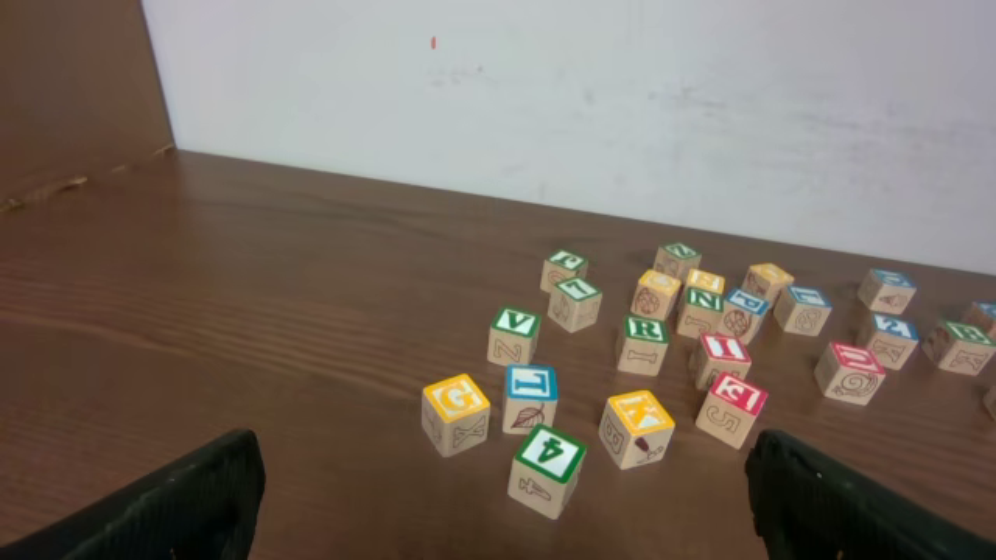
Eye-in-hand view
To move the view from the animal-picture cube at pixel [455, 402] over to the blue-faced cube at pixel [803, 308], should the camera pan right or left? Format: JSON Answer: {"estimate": "right"}
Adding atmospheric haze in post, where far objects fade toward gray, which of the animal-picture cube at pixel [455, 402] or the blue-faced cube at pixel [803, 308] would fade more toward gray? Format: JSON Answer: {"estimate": "the blue-faced cube"}
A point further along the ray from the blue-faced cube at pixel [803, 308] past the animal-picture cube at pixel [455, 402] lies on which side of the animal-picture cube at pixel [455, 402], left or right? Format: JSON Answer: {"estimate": "left"}
